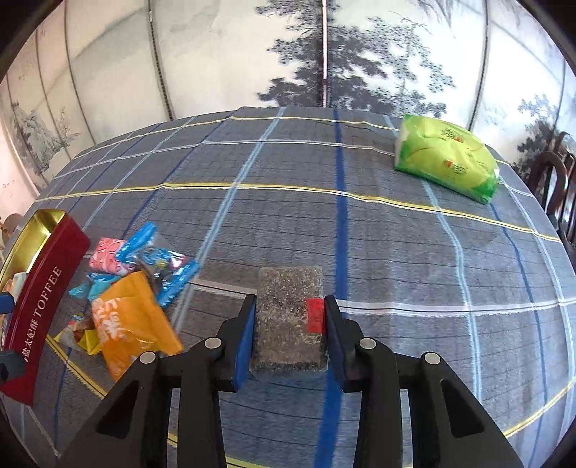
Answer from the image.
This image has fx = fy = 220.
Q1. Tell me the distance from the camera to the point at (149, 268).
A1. Close to 13.1 cm.

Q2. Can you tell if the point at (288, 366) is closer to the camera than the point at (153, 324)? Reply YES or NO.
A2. YES

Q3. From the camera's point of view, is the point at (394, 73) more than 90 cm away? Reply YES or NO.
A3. NO

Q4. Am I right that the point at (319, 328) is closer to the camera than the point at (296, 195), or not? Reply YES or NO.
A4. YES

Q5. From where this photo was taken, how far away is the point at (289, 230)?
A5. Maybe 17.3 cm.

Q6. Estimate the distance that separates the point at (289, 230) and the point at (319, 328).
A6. It's about 9.1 cm.

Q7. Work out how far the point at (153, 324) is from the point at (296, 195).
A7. Roughly 15.7 cm.

